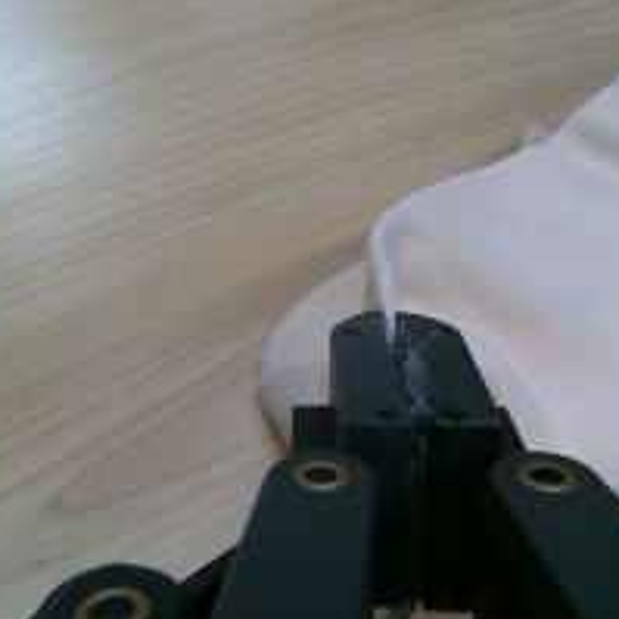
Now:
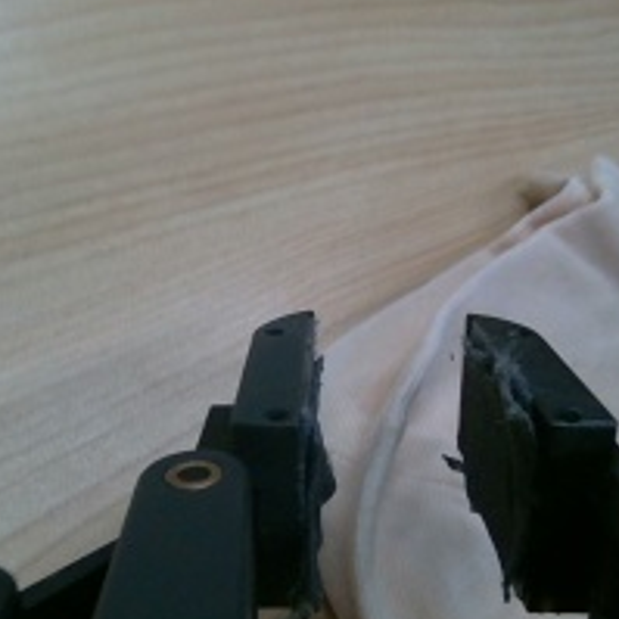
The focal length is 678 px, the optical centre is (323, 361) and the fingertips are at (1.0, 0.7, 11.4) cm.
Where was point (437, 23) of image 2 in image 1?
[433, 27]
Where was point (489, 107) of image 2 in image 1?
[489, 88]
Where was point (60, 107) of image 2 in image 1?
[102, 151]
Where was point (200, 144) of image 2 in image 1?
[213, 162]
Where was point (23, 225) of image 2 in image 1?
[73, 240]
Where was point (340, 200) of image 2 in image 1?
[337, 188]
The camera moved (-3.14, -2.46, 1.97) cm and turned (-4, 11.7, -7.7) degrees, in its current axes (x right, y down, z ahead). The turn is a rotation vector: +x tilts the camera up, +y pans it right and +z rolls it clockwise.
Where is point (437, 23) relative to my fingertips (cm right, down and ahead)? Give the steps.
Same point in image 1: (433, 27)
Lens distortion: small
Without the rotation = (433, 27) rotated by (4, -11.7, 7.7) degrees = (343, -18)
Parallax in x = 343 - 437 = -94 px
Pixels from centre = 343 - 323 = 20 px
Depth = (focal length * move right - pixels from centre * move ahead) / parallax = (678 * (-3.14) - 20 * 1.97) / (-94) = (-2128.92 - 39.4) / (-94) = -2168.32 / (-94) = 23.1 cm
Right of the camera = (x - centre x) * depth / focal length = (437 - 323) * 23.1 / 678 = 3.9 cm
Down from the camera = (y - centre y) * depth / focal length = (23 - 361) * 23.1 / 678 = -11.5 cm
Offset = (right, down, depth) - fingertips = (3.9, -11.5, 23.1) - (1.0, 0.7, 11.4) = (2.9, -12.2, 11.7) cm
Between the fingers? no
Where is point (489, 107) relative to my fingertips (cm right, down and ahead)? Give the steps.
Same point in image 1: (489, 88)
Lens distortion: small
Without the rotation = (489, 88) rotated by (4, -11.7, 7.7) degrees = (388, 57)
Parallax in x = 388 - 489 = -101 px
Pixels from centre = 388 - 323 = 65 px
Depth = (focal length * move right - pixels from centre * move ahead) / parallax = (678 * (-3.14) - 65 * 1.97) / (-101) = (-2128.92 - 128.05) / (-101) = -2256.97 / (-101) = 22.3 cm
Right of the camera = (x - centre x) * depth / focal length = (489 - 323) * 22.3 / 678 = 5.5 cm
Down from the camera = (y - centre y) * depth / focal length = (107 - 361) * 22.3 / 678 = -8.4 cm
Offset = (right, down, depth) - fingertips = (5.5, -8.4, 22.3) - (1.0, 0.7, 11.4) = (4.5, -9.1, 10.9) cm
Between the fingers? no
